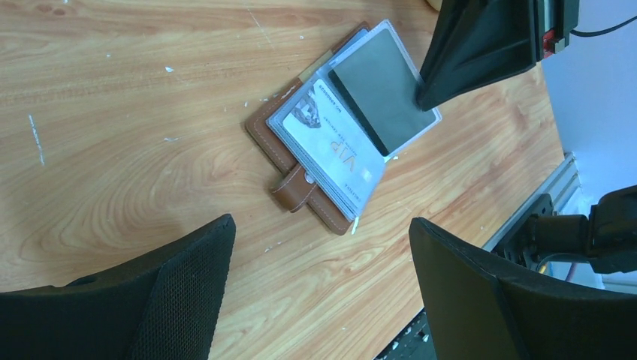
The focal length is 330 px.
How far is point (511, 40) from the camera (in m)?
0.218
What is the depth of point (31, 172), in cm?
13.9
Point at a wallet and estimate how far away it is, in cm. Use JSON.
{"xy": [295, 190], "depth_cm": 20.9}
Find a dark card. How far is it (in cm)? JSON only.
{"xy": [379, 85], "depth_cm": 24.4}
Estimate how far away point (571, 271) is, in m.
0.524
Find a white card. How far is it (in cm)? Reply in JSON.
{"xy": [338, 154], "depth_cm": 23.3}
